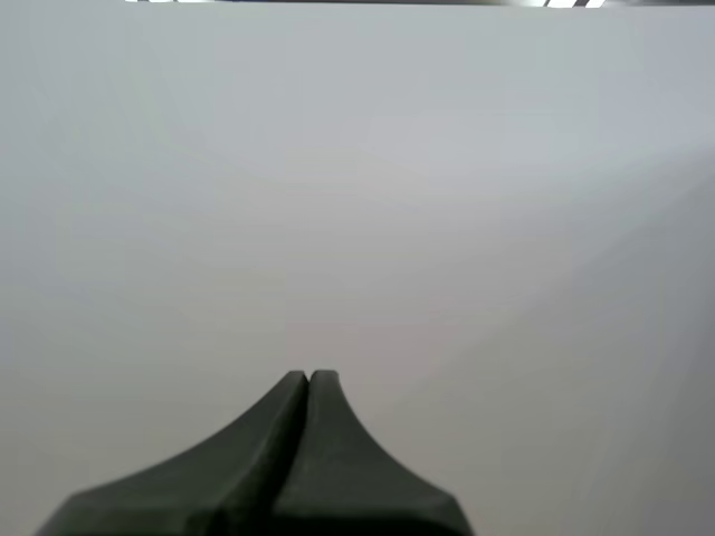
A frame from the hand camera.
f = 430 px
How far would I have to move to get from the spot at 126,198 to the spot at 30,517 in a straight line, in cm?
Roughly 36.8 cm.

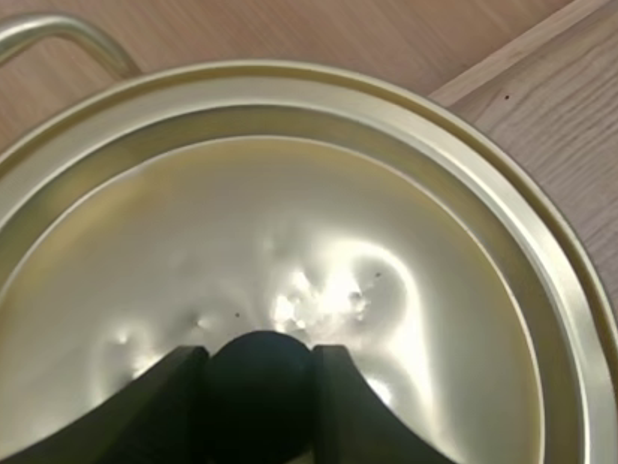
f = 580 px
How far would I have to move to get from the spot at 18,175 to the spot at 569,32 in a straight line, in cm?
Roughly 20.9 cm.

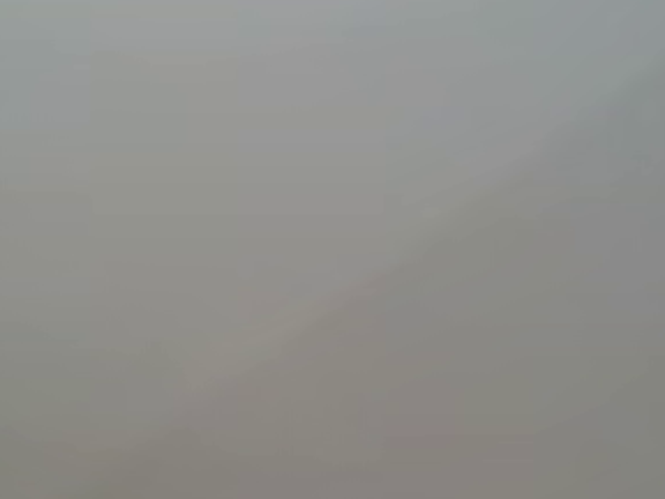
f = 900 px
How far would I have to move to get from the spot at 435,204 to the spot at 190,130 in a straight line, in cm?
Roughly 10.4 cm.

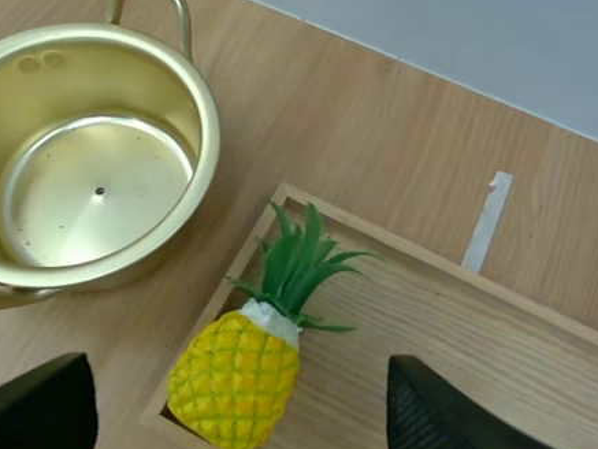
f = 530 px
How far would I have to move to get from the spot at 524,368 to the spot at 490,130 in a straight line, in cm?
Roughly 17.3 cm.

